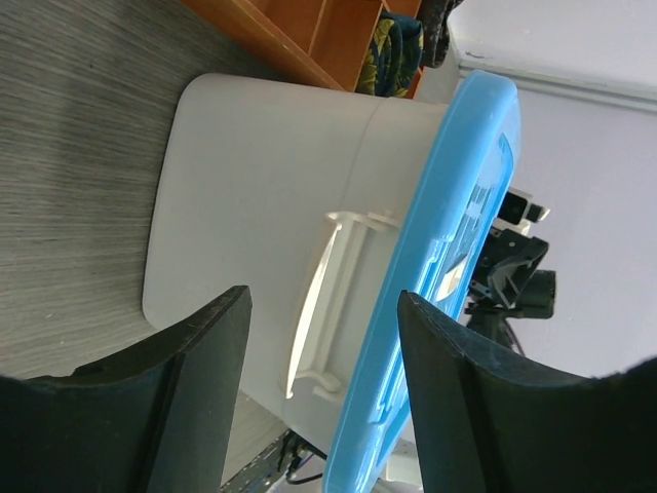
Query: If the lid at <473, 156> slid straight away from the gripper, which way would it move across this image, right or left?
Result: Right.
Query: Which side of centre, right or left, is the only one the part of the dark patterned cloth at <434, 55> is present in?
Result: Right.
